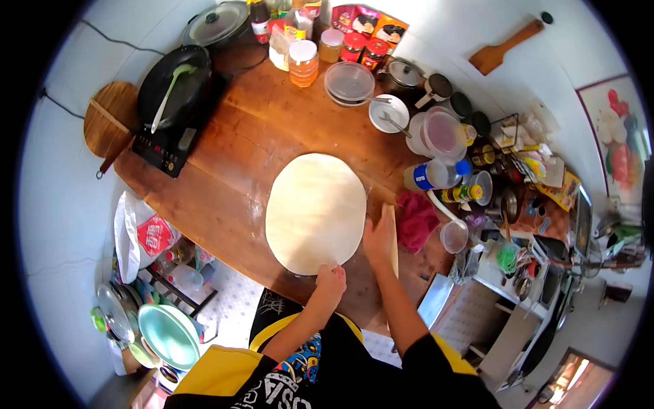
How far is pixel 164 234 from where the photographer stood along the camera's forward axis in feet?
2.352

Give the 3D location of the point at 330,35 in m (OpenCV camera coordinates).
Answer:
(-0.030, -0.563, 0.510)

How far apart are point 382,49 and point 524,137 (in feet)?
1.632

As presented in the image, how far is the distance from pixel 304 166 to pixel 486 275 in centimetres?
84.4

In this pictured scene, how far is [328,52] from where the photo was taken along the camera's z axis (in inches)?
21.65

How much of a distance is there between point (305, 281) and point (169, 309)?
0.672 meters

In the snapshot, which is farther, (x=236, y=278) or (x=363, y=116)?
(x=236, y=278)

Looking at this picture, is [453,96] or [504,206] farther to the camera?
[504,206]

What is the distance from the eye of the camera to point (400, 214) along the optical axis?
609mm

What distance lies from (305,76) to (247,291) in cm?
125.8

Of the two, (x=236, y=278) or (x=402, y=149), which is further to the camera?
(x=236, y=278)

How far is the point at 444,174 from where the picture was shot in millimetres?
485

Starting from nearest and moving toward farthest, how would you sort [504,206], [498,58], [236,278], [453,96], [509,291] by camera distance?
[498,58], [453,96], [504,206], [509,291], [236,278]

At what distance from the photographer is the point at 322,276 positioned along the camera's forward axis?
48.3 cm

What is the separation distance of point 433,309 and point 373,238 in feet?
1.427

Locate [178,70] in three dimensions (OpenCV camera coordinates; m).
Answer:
(-0.533, -0.458, 0.417)

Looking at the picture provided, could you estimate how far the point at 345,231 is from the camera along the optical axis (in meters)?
0.597

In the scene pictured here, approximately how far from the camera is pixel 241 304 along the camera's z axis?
1193mm

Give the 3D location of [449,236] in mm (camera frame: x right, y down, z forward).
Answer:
(392, 98, 675)

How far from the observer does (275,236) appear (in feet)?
1.871

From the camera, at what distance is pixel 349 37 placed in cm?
46.1

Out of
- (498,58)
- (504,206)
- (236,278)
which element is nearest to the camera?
(498,58)

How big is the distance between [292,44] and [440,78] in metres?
0.439
